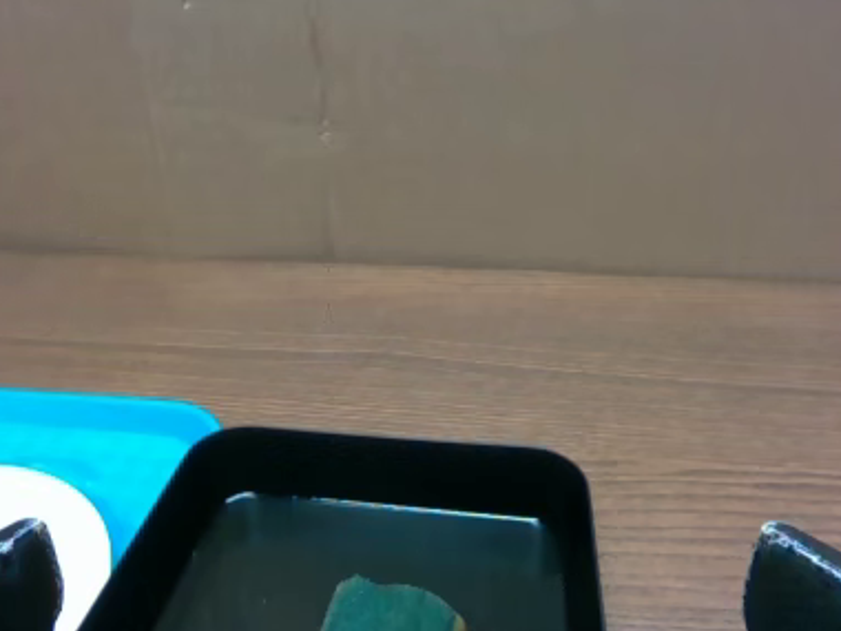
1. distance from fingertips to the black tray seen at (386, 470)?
0.260 metres
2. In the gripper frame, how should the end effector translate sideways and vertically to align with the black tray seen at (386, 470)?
left by 0.008 metres / down by 0.151 metres
